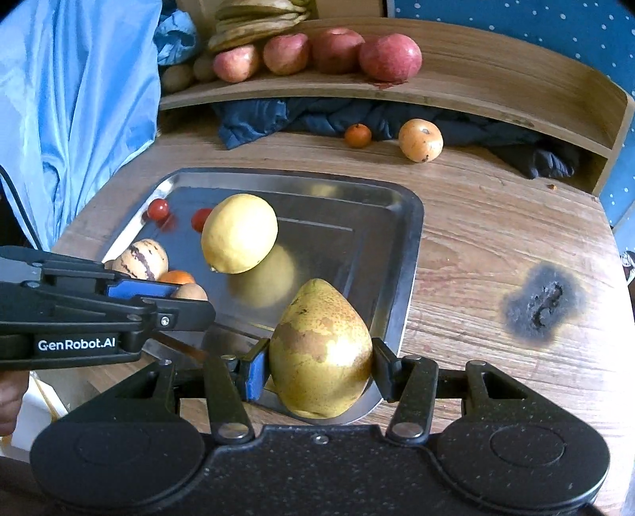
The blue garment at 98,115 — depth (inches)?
12.6 in.
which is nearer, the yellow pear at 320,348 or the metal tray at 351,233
The yellow pear.
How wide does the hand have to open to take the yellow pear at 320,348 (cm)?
4.5 cm.
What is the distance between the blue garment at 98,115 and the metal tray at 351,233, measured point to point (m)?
0.441 m.
